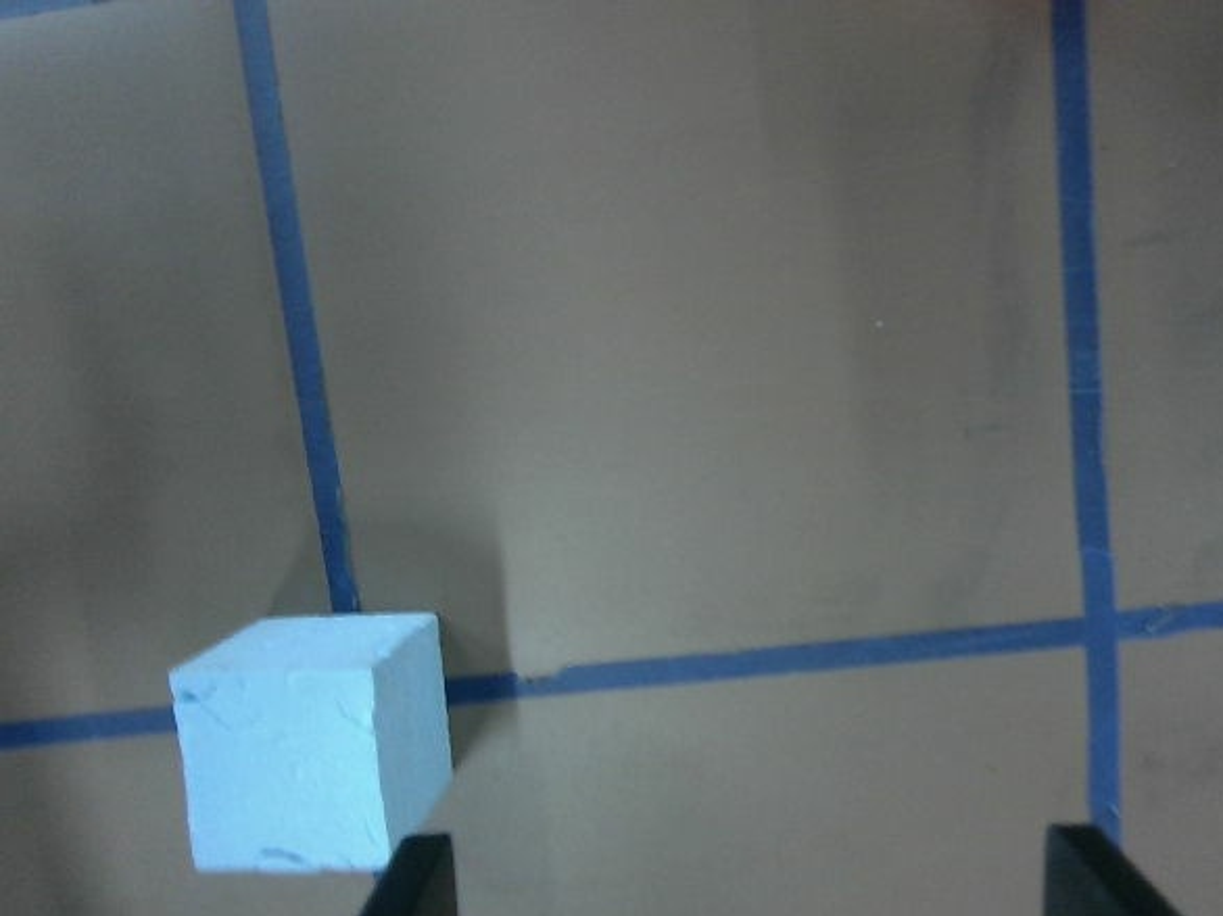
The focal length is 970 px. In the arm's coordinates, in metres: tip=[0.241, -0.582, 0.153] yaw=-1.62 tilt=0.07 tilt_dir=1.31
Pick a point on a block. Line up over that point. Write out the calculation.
Block: pixel (314, 731)
Going straight down, the gripper lands at: (743, 629)
Error right in the image: about -0.118 m
Error up in the image: about -0.014 m
Image right, in the arm's axes = (cos(yaw), sin(yaw)) = (cos(-1.62), sin(-1.62)) = (-0.049, -0.999)
Image up, in the arm's axes = (-sin(yaw), cos(yaw)) = (0.999, -0.049)
Move = error right * image right + error up * image up = -0.118 * (-0.049, -0.999) + (-0.014) * (0.999, -0.049) = (-0.008, 0.119) m
Goal = tip + move = (0.241, -0.582) + (-0.008, 0.119) = (0.233, -0.463) m
Distance to move = sqrt((-0.008)^2 + 0.119^2) = 0.119 m
Lined up before moving (within 0.02 m)? 0.119 >= 0.02, so no
